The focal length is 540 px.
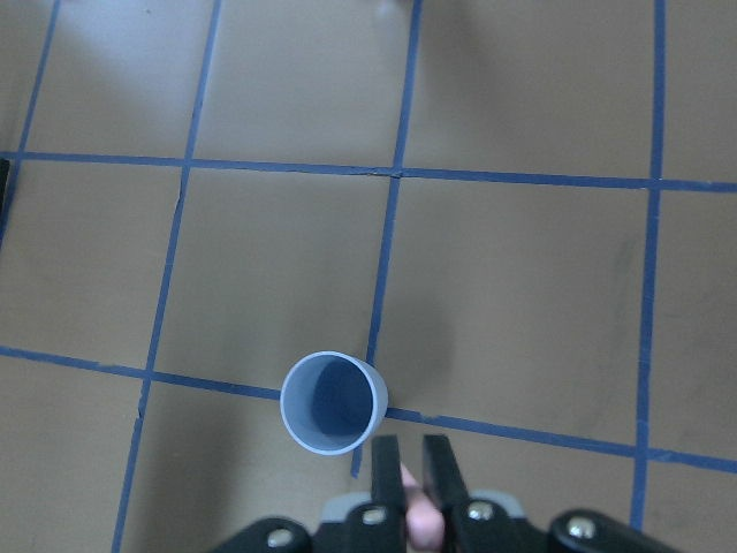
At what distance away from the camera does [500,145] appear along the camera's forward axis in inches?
20.71

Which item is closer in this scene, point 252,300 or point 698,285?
point 698,285

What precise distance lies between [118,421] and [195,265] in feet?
0.60

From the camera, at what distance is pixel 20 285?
631 mm

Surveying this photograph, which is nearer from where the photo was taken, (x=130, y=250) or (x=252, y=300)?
(x=252, y=300)

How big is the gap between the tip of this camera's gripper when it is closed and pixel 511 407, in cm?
34.8

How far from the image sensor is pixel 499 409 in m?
0.48

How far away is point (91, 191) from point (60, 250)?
7.8cm

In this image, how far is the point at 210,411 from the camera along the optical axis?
21.61 inches

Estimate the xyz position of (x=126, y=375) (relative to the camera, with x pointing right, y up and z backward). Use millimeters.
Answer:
(-264, -106, -578)

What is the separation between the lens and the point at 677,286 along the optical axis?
0.47 metres

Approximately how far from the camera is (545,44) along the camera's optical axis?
533 millimetres

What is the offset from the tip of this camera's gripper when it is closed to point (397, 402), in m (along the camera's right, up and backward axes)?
(0.014, -0.062, -0.347)

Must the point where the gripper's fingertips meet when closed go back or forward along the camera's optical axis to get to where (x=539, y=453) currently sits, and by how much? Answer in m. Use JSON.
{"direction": "forward", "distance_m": 0.311}

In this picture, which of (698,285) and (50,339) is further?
(50,339)

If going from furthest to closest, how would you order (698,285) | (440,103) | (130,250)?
(130,250) → (440,103) → (698,285)

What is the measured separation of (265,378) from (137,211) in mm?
248

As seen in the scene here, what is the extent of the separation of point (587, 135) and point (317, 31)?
12.29 inches

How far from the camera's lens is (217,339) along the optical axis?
0.56 metres

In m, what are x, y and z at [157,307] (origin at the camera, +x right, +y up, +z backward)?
(-0.233, -0.033, -0.584)

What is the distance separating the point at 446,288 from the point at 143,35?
48.5 centimetres

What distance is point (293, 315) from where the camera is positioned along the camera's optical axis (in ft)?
1.79

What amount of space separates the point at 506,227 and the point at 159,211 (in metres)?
0.38

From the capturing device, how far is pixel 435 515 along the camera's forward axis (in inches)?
4.93

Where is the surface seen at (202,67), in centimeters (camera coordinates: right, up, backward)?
(-19.7, 24.4, -62.4)

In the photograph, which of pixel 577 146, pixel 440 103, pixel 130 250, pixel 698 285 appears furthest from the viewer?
pixel 130 250

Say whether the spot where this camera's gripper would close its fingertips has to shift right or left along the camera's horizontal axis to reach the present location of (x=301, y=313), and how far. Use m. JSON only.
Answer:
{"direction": "left", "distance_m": 0.083}
